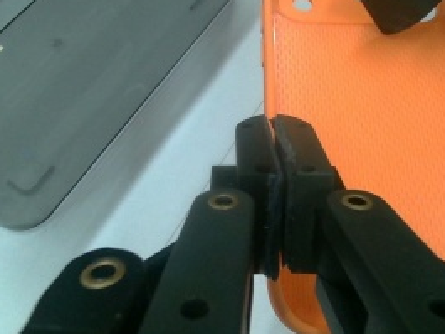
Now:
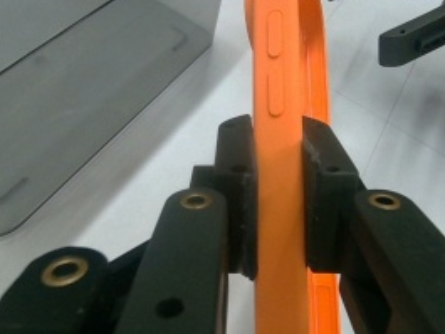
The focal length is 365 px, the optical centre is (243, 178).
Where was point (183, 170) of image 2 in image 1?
[209, 142]
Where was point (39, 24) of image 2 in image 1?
[56, 6]
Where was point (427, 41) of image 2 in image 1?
moved
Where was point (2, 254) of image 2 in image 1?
[37, 244]
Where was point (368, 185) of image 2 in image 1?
hidden
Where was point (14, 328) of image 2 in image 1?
on the gripper
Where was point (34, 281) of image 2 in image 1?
on the gripper
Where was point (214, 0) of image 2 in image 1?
out of view
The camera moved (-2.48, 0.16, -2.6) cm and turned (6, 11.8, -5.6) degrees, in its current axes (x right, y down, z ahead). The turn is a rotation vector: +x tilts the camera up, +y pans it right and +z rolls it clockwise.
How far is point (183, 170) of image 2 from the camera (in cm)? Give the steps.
In image 1: (209, 142)
Lens distortion: small
Without the rotation = (209, 142) rotated by (-6, -11.8, 5.6) degrees = (133, 173)
Parallax in x = 133 - 183 = -50 px
Pixels from centre = 133 - 243 = -110 px
Depth = (focal length × move right - pixels from centre × move ahead) / parallax = (365 × (-2.48) - (-110) × (-2.6)) / (-50) = (-905.2 - 286) / (-50) = -1191.2 / (-50) = 23.8 cm
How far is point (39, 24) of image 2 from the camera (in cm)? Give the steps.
In image 1: (56, 6)
Lens distortion: small
Without the rotation = (56, 6) rotated by (-6, -11.8, 5.6) degrees = (-20, 9)
Parallax in x = -20 - 39 = -59 px
Pixels from centre = -20 - 243 = -263 px
Depth = (focal length × move right - pixels from centre × move ahead) / parallax = (365 × (-2.48) - (-263) × (-2.6)) / (-59) = (-905.2 - 683.8) / (-59) = -1589 / (-59) = 26.9 cm
